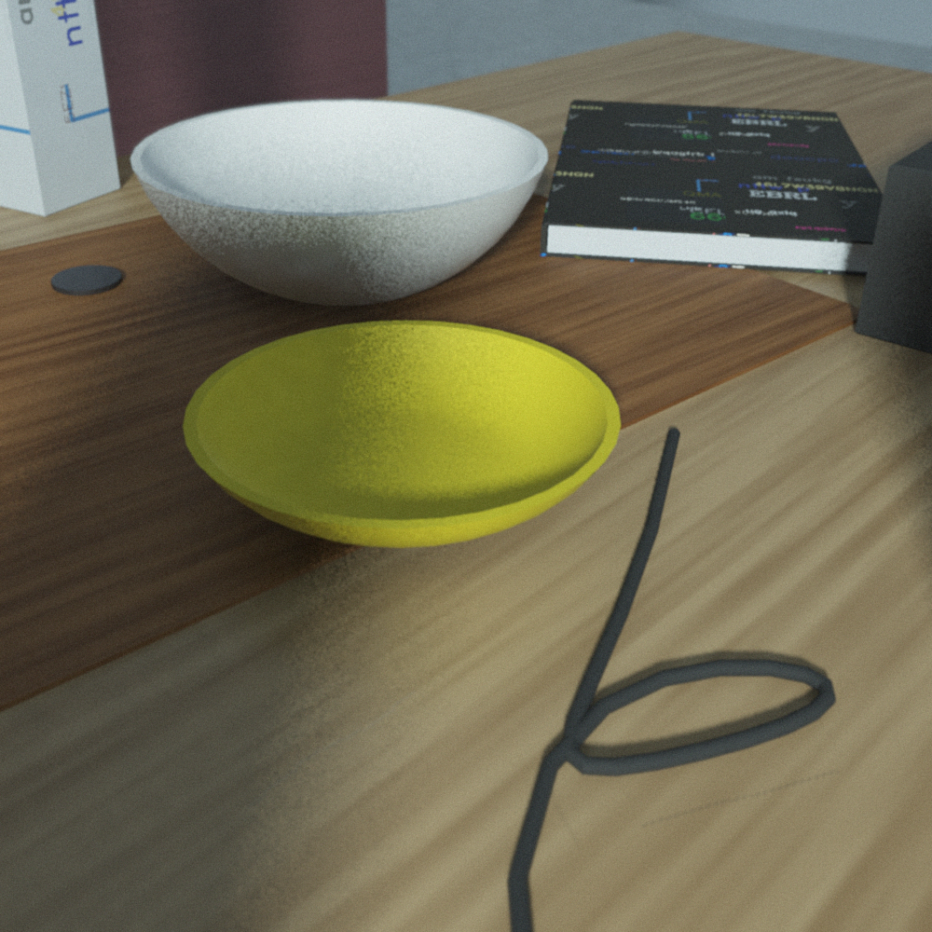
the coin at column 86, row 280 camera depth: 38.2 cm
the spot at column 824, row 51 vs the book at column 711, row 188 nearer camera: The book at column 711, row 188
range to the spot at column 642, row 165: 46.9 cm
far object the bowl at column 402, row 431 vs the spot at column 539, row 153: The spot at column 539, row 153
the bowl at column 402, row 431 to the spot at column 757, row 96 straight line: 43.3 cm
